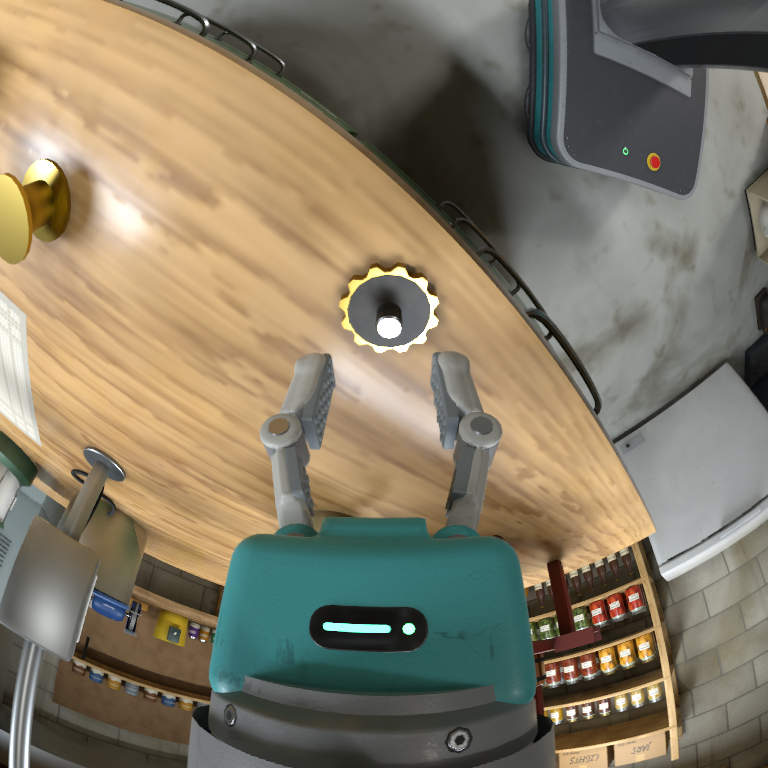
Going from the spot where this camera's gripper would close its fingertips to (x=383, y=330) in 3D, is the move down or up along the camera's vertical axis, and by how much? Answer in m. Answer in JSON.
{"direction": "up", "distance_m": 0.024}

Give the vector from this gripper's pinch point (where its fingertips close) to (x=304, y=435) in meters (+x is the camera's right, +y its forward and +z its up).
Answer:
(-0.026, -0.012, -0.017)

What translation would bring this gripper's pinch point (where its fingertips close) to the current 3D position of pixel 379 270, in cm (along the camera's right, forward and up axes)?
(-0.1, 2.3, 5.1)

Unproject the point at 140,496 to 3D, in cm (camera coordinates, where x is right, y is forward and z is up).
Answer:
(-30.2, 32.3, -13.9)

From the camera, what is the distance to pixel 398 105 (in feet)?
2.286

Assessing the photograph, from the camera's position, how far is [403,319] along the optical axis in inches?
6.26

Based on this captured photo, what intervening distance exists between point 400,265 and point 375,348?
0.046 metres

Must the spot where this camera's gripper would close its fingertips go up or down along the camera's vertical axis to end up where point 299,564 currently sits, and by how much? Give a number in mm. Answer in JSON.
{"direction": "down", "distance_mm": 32}

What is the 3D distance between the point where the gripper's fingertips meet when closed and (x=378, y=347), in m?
0.054

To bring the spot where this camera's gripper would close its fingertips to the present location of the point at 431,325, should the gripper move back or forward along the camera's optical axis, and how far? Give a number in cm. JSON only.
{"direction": "forward", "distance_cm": 4.1}

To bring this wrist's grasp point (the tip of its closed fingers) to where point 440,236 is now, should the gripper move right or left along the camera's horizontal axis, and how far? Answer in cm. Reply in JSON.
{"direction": "right", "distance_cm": 2.6}

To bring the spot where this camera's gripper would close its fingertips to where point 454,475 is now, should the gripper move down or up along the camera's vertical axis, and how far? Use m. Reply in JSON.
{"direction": "down", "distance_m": 0.025}

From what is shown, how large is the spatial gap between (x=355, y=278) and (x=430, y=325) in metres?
0.043

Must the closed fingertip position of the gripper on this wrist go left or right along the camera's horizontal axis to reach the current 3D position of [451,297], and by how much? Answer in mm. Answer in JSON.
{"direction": "right", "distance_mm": 34}

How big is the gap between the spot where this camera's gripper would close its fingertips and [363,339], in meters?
0.053

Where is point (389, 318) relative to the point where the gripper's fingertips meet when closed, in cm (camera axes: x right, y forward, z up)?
(0.3, 2.3, 2.9)

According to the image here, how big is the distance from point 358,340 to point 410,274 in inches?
1.69

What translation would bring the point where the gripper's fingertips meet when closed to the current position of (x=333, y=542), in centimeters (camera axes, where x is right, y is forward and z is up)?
(-0.9, -6.2, -2.9)

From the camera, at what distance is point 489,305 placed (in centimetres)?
16.0

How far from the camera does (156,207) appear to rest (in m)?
0.122
